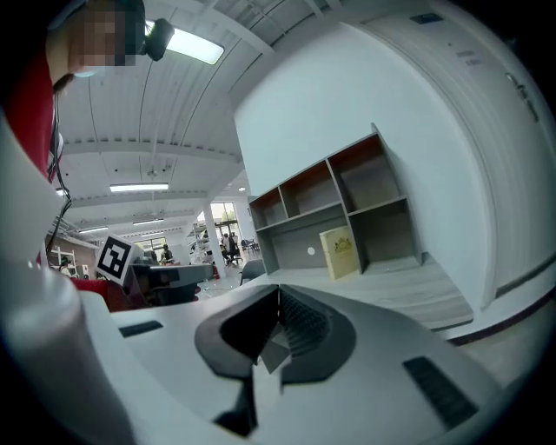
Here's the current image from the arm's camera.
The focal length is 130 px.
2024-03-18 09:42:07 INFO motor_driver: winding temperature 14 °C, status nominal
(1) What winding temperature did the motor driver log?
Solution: 14 °C
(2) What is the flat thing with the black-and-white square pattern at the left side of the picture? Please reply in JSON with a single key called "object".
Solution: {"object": "fiducial marker"}
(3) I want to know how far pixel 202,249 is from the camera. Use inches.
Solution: About 161.9 inches
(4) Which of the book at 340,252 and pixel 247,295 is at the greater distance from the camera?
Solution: The book at 340,252
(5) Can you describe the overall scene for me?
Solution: This is a wide fisheye view inside a bright room with a white ceiling and strip lights, with black gripper fingers in the foreground. A grey shelving unit holding a yellow book stands by a white wall, with a door to the right. On the left, someone in red is close to the camera, and there are desks and people further back.
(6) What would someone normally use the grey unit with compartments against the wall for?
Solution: It is normally used for storing and displaying things such as books.
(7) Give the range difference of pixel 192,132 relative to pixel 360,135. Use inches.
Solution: About 43.5 inches
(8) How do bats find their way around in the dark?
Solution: Many bats use echolocation, making high-pitched calls and listening for the echoes.
